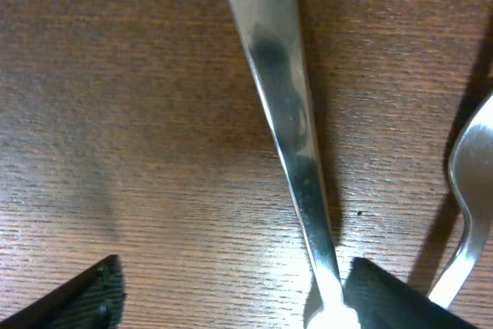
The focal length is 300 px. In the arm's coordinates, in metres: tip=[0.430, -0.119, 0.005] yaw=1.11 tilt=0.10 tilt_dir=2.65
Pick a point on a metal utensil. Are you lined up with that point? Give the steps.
Metal utensil: at (490, 153)
Spot straight below the gripper: (235, 248)
Gap right in the image ≈ 0.078 m
Gap up in the image ≈ 0.038 m
Image right, in the arm's axes = (cos(yaw), sin(yaw)) = (cos(1.11), sin(1.11)) = (0.445, 0.896)
Image up, in the arm's axes = (-sin(yaw), cos(yaw)) = (-0.896, 0.445)
Move = gap right * image right + gap up * image up = 0.078 * (0.445, 0.896) + 0.038 * (-0.896, 0.445) = (0.001, 0.087) m
Target = tip + move = (0.430, -0.119) + (0.001, 0.087) = (0.431, -0.032) m
Distance to move = sqrt(0.001^2 + 0.087^2) = 0.087 m
Lined up (within 0.02 m)? 0.087 >= 0.02, so no
